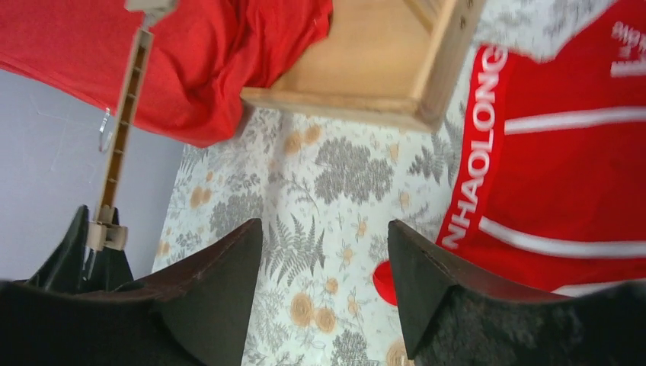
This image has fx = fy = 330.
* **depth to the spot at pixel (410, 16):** 40.2 cm
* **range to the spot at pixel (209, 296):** 8.3 cm
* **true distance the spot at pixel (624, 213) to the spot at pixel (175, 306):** 28.3 cm
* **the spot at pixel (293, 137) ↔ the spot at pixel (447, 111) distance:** 23.6 cm
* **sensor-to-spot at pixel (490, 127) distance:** 29.2 cm
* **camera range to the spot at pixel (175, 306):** 6.5 cm
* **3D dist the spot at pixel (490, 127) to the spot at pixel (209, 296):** 28.4 cm
